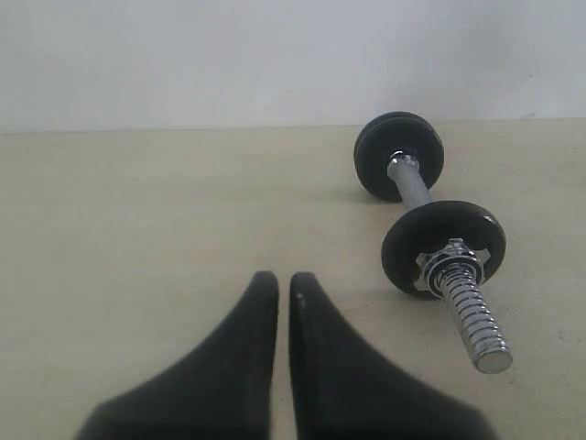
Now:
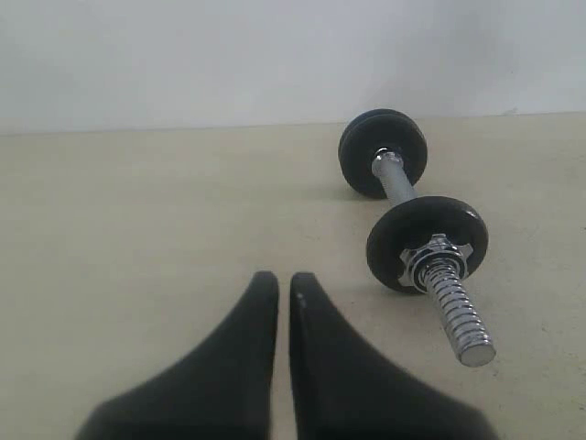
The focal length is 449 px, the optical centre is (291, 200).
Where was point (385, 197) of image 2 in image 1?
[400, 200]
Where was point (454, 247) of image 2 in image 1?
[471, 253]
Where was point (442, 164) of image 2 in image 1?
[459, 168]
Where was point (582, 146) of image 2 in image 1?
out of view
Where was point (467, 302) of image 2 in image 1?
[484, 308]
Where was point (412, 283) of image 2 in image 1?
[428, 288]
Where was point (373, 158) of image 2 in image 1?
[388, 161]
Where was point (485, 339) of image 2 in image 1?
[502, 346]
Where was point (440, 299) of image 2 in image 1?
[457, 304]
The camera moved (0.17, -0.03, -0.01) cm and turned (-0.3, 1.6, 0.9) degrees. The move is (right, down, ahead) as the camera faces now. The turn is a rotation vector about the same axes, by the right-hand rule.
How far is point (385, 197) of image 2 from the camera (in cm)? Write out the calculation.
In image 1: (400, 200)
Lens distortion: small
Corrected for the turn = (400, 200) rotated by (0.3, -1.6, -0.9) degrees = (387, 196)
Parallax in x = 387 - 385 = 2 px, too small to triangulate
Depth by eye ≈ 41.5 cm
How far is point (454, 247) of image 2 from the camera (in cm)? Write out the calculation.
In image 1: (471, 253)
Lens distortion: small
Corrected for the turn = (471, 253) rotated by (0.3, -1.6, -0.9) degrees = (457, 247)
Parallax in x = 457 - 454 = 3 px, too small to triangulate
Depth by eye ≈ 27.8 cm
